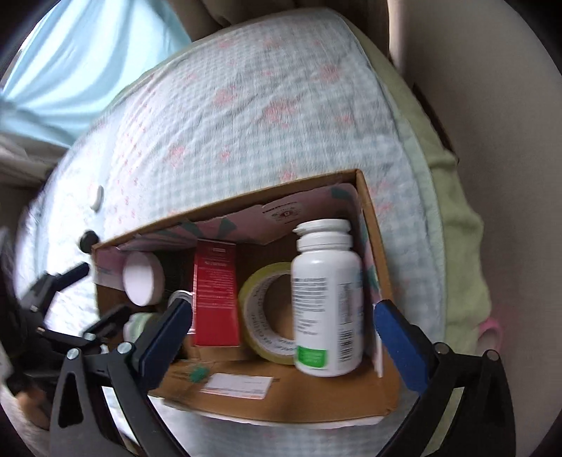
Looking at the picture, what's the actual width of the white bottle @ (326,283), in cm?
4.7 cm
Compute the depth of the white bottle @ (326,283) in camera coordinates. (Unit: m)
0.129 m
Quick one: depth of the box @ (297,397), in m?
0.139 m
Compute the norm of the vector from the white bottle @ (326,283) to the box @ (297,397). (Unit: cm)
10.1 cm
